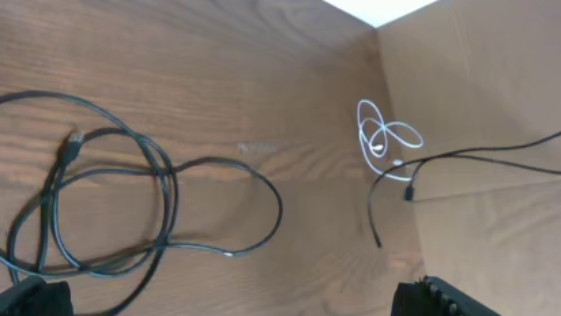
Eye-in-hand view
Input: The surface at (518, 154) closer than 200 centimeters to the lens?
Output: yes
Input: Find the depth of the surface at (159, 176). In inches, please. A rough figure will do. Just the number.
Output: 18
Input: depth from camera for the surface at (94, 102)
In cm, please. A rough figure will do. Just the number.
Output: 42
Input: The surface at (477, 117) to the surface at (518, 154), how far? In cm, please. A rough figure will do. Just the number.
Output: 10
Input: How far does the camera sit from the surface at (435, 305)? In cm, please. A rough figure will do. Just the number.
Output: 9
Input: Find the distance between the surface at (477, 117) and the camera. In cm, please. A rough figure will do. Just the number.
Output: 92
